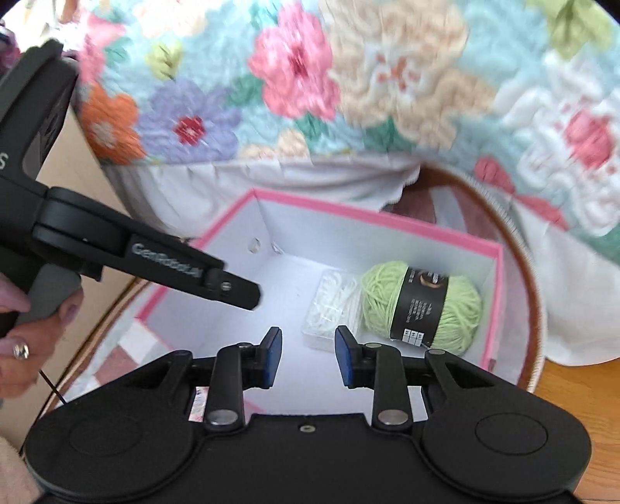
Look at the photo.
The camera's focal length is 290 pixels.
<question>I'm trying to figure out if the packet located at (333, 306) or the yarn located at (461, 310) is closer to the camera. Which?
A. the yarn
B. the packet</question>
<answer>A</answer>
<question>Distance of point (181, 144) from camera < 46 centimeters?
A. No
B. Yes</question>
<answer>B</answer>
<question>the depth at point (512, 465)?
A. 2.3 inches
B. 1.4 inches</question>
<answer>B</answer>
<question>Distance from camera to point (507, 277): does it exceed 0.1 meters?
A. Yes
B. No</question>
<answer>A</answer>
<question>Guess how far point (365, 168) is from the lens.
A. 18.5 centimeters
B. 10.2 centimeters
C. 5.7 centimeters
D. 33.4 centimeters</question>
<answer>D</answer>
